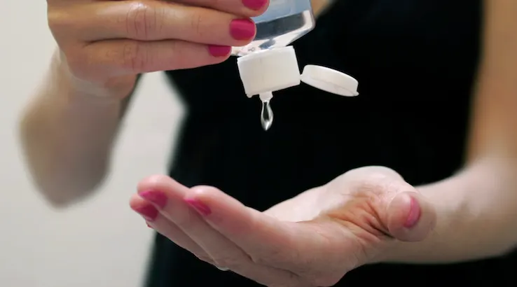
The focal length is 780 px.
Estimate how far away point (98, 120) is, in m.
0.442
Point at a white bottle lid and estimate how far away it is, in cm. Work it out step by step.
Location: (288, 74)
Endpoints: (238, 67), (357, 84)
Size in pixels = sqrt((357 - 238)^2 + (84 - 67)^2) = 120 px
Real size ≈ 5.2 cm
Distance = focal length * real size / size in pixels = 780 * 5.2 / 120 = 33.8 cm
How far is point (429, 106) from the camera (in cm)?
46.4
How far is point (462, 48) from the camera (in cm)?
45.2
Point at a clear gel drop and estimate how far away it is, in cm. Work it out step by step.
Location: (266, 110)
Endpoints: (266, 93), (266, 130)
Size in pixels = 130 - 93 = 37 px
Real size ≈ 1.7 cm
Distance = focal length * real size / size in pixels = 780 * 1.7 / 37 = 35.8 cm
